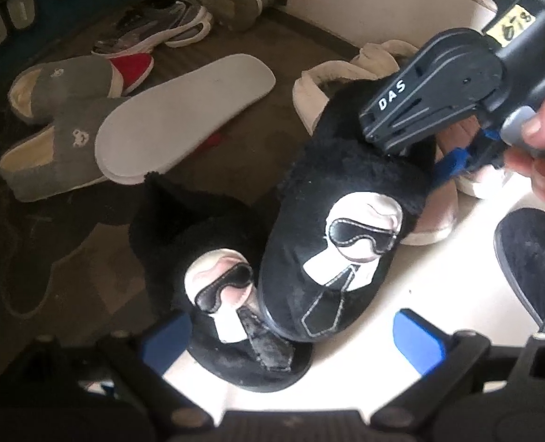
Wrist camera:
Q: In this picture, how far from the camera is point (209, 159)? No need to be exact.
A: approximately 42 centimetres
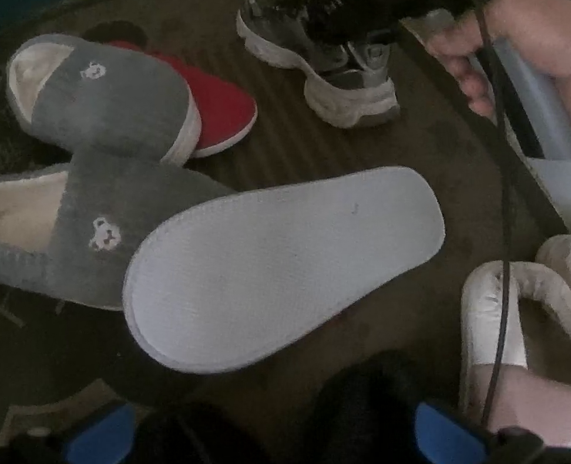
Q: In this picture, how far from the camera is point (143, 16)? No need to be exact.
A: approximately 57 centimetres
